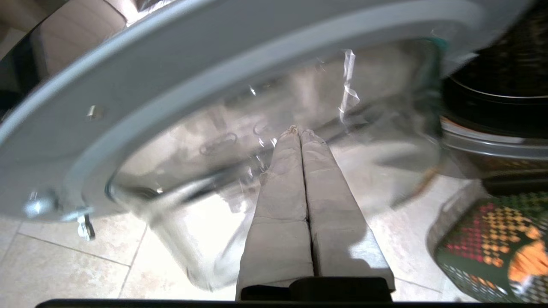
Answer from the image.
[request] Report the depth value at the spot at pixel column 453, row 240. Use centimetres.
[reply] about 86.9 cm
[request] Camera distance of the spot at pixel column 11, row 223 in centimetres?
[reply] about 82.0 cm
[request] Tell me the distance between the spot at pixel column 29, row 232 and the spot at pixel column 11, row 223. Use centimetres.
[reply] about 5.5 cm
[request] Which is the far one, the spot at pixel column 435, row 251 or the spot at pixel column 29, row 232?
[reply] the spot at pixel column 435, row 251
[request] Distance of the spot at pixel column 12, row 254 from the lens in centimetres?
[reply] about 81.3 cm
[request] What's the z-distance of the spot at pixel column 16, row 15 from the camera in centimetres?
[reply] about 69.1 cm
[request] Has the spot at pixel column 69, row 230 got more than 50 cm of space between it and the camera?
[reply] yes
